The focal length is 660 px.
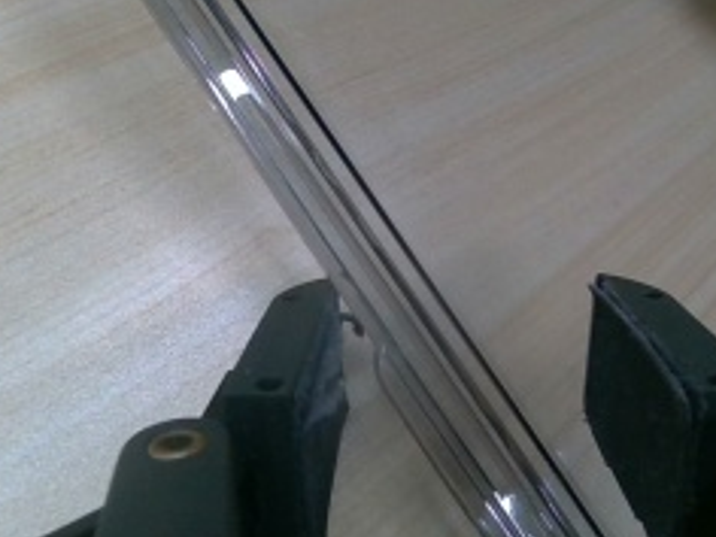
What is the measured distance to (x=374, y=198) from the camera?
0.131 metres

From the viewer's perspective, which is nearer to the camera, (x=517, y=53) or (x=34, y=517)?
(x=34, y=517)

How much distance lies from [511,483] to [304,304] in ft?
0.174

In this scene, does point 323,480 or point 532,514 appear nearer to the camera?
point 323,480

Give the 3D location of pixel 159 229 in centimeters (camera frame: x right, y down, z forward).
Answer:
(-3.5, -0.7, 11.8)

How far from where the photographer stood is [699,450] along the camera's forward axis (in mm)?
66

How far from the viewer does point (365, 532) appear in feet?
0.351

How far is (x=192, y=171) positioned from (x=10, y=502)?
6.1 cm

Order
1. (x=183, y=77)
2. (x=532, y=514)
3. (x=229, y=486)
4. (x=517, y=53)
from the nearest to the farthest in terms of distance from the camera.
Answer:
(x=229, y=486) < (x=532, y=514) < (x=183, y=77) < (x=517, y=53)

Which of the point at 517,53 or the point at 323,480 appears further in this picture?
the point at 517,53

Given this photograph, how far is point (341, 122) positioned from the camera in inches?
5.33

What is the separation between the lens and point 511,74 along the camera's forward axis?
152 millimetres

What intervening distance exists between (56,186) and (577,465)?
10.2cm

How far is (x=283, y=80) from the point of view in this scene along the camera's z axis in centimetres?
13.6

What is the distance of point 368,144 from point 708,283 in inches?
3.26

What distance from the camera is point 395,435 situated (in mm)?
114

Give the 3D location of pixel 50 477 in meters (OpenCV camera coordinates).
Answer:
(-0.046, 0.031, 0.100)

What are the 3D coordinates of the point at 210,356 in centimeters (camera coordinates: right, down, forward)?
(-2.4, 1.5, 11.2)

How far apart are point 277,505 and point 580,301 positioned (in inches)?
3.38

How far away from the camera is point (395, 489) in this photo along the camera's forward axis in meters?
0.111

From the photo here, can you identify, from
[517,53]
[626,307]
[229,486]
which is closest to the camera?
[229,486]

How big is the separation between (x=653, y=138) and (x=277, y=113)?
0.298ft

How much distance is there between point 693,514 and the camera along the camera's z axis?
0.068 m
